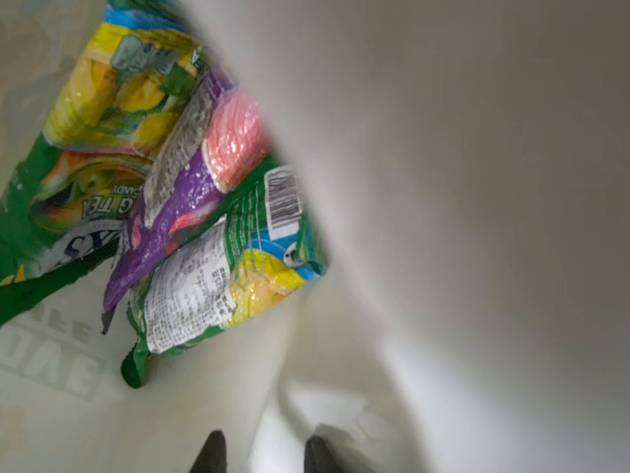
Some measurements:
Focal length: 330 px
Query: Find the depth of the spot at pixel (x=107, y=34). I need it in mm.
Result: roughly 117mm
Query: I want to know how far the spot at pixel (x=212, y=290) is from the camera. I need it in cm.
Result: roughly 14.1cm
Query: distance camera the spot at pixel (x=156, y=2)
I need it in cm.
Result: roughly 12.5cm
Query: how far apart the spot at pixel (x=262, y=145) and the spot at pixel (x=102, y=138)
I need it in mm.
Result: roughly 73mm
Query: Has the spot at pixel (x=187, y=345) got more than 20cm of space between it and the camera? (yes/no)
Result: no
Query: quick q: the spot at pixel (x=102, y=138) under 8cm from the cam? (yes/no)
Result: no
